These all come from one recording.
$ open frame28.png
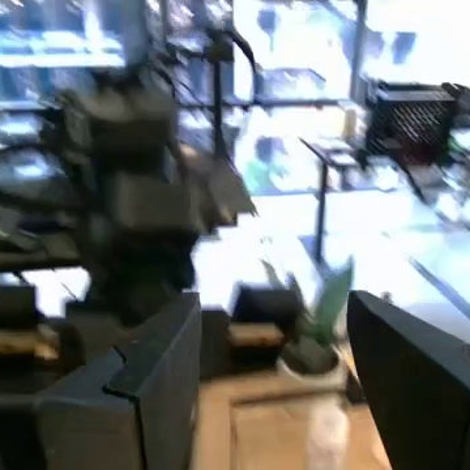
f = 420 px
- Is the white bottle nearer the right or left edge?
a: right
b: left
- a
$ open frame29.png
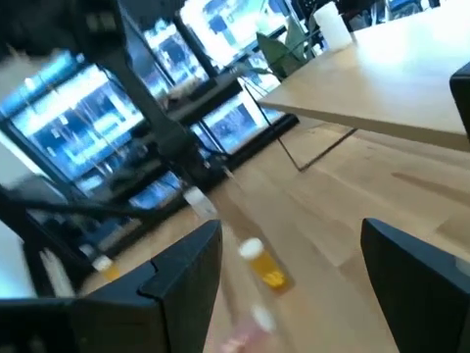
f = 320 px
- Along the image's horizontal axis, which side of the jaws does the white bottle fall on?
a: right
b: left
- a
